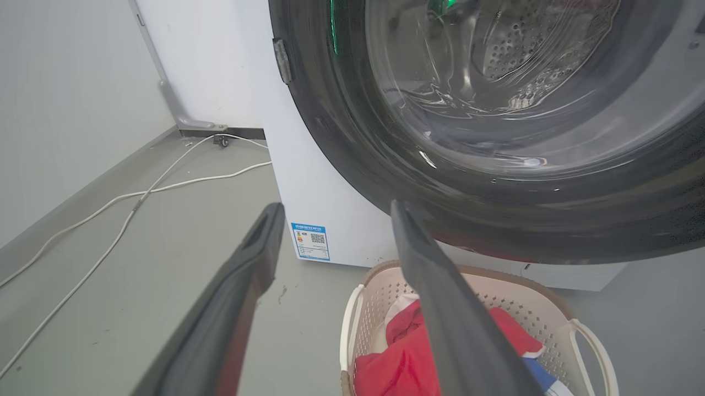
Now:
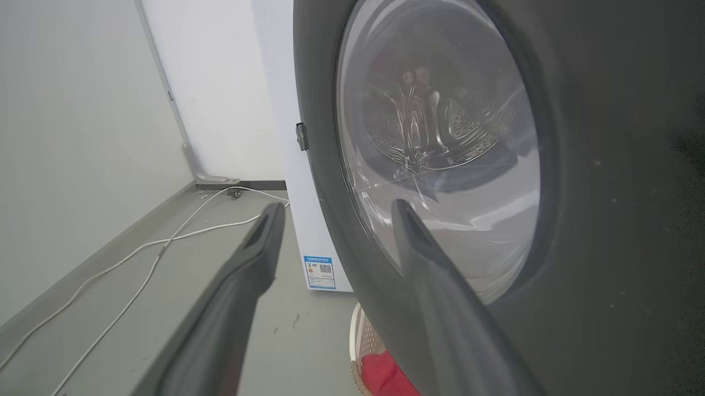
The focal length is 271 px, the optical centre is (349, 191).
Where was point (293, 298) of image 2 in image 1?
[281, 268]
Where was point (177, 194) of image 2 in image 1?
[156, 141]
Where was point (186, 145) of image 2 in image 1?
[163, 83]
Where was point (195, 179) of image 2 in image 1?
[177, 124]
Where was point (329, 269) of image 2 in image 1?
[322, 239]
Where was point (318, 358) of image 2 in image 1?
[304, 342]
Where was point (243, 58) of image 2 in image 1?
out of view
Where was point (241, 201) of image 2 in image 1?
[229, 150]
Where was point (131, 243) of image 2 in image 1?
[105, 194]
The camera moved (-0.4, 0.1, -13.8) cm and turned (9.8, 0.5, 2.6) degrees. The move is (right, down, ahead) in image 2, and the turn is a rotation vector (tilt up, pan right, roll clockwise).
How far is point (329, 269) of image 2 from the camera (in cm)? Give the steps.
Match in image 1: (322, 239)
Lens distortion: small
Corrected for the turn = (322, 239) rotated by (-9.8, -0.5, -2.6) degrees = (322, 290)
Shift in y = 290 - 269 = 21 px
Pixels from centre = 290 - 191 = 99 px
Depth = (focal length × move down - pixels from centre × move ahead) / shift = (271 × 0.1 - 99 × (-13.8)) / 21 = (27.1 - (-1366.2)) / 21 = 1393.3 / 21 = 66.3 cm
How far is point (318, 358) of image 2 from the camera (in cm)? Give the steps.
Match in image 1: (304, 342)
Lens distortion: small
Corrected for the turn = (304, 342) rotated by (-9.8, -0.5, -2.6) degrees = (305, 412)
Shift in y = 412 - 358 = 54 px
Pixels from centre = 412 - 191 = 221 px
Depth = (focal length × move down - pixels from centre × move ahead) / shift = (271 × 0.1 - 221 × (-13.8)) / 54 = (27.1 - (-3049.8)) / 54 = 3076.9 / 54 = 57.0 cm
